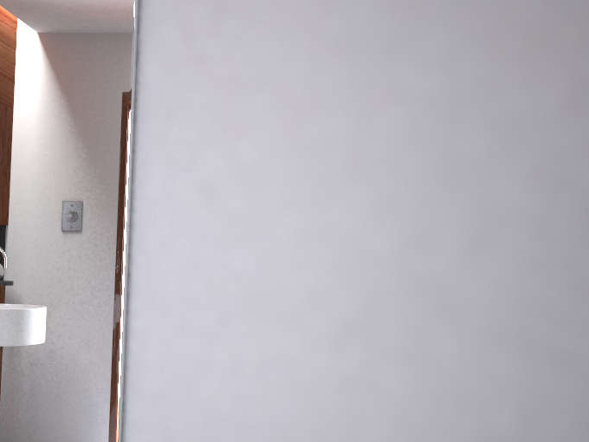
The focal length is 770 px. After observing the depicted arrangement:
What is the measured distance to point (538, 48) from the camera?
4.73ft

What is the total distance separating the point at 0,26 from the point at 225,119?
490 mm

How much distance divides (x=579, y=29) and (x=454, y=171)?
1.13 ft

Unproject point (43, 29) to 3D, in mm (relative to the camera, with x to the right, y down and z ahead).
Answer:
(-495, -378, 1507)

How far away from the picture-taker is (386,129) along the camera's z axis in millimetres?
1459

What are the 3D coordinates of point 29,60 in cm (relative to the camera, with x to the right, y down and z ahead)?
(-52, -32, 151)

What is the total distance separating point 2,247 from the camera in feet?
4.88

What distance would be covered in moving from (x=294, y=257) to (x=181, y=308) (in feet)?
0.78

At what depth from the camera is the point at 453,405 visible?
142cm

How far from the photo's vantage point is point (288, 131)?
1474 millimetres

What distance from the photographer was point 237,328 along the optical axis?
146 centimetres

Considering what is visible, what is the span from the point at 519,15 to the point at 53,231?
97cm

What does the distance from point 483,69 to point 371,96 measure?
0.21m

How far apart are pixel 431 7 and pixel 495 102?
8.5 inches

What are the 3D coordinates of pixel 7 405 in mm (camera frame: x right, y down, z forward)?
(-557, 357, 1466)

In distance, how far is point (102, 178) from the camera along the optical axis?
1.48 meters

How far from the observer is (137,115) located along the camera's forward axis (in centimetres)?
150

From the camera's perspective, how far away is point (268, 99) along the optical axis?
4.86 feet
